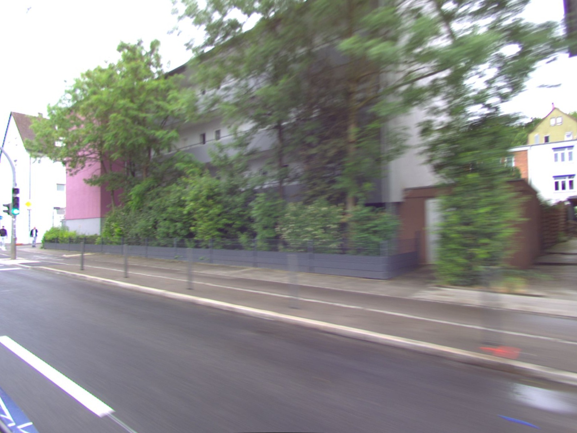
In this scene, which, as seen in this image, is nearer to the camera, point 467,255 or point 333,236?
point 467,255

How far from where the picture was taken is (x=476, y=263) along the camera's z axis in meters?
8.48

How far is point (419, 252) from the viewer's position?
12173mm

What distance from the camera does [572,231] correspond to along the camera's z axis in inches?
766

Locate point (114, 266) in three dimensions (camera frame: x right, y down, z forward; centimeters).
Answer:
(-712, 199, 1456)

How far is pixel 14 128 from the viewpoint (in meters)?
40.9

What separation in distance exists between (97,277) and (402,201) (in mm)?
10102

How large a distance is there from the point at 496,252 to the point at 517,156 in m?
2.15

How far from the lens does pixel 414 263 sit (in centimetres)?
1125

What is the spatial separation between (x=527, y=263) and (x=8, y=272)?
17.1m

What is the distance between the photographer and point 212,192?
14.6 meters

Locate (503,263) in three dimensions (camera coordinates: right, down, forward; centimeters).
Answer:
(483, 102, 821)

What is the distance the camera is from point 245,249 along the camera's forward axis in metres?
15.8

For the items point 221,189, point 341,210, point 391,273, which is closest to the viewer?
point 391,273

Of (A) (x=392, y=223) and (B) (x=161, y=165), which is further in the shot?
(B) (x=161, y=165)

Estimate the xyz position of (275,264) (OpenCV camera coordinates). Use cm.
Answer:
(-44, 160, 1237)

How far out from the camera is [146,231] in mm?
17671

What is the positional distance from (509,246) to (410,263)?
319cm

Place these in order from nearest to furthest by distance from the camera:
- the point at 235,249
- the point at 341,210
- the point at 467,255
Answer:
1. the point at 467,255
2. the point at 341,210
3. the point at 235,249

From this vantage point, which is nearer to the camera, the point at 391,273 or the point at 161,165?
the point at 391,273

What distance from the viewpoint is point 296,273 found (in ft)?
38.3

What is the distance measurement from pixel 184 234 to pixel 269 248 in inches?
190

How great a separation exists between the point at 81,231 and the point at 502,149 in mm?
25813
